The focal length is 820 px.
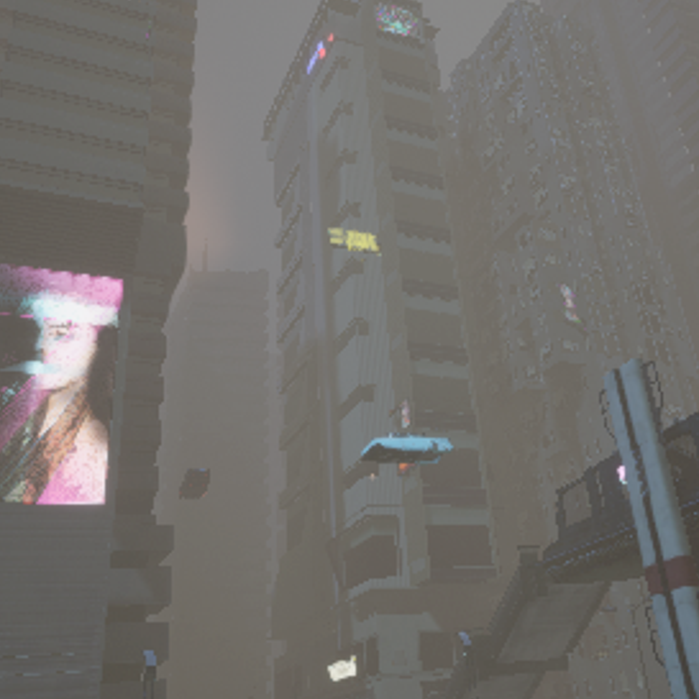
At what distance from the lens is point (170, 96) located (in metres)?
64.8

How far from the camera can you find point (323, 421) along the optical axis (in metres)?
73.5

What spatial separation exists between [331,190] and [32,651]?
4849 centimetres

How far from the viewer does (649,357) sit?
73.0 meters

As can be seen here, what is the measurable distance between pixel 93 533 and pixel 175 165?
28.4 m

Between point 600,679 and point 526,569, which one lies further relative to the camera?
point 600,679

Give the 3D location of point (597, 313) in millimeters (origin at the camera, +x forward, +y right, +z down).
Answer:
(72843, 22998, -3449)

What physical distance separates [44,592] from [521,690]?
2640cm

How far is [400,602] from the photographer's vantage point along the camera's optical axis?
62.7m

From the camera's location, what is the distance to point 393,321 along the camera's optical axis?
69202 millimetres

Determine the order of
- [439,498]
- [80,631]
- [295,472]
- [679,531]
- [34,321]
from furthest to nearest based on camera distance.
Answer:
[295,472], [34,321], [439,498], [80,631], [679,531]

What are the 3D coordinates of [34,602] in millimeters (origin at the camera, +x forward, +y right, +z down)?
(44370, -15566, 12592)

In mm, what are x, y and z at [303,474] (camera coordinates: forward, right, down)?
(76935, -3734, 11195)

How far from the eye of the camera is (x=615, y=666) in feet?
220

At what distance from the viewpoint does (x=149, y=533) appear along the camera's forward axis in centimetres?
5075

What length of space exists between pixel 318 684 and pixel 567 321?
36542 millimetres

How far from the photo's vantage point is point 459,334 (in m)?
69.4

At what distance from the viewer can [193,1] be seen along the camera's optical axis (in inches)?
2757

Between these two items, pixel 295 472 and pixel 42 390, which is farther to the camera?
pixel 295 472

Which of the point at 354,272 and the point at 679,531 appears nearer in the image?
the point at 679,531

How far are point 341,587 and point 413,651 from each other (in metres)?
8.95

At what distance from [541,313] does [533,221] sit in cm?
957

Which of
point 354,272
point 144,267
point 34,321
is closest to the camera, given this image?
point 144,267
